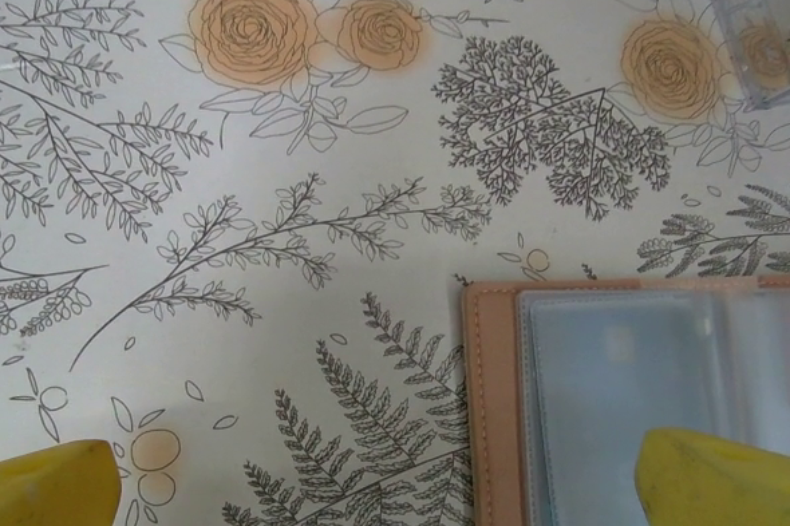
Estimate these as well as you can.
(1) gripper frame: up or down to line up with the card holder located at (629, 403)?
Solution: Down
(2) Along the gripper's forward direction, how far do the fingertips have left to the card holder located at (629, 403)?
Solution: 59 millimeters
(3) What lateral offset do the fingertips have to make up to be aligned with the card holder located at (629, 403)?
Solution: Right: 81 millimeters
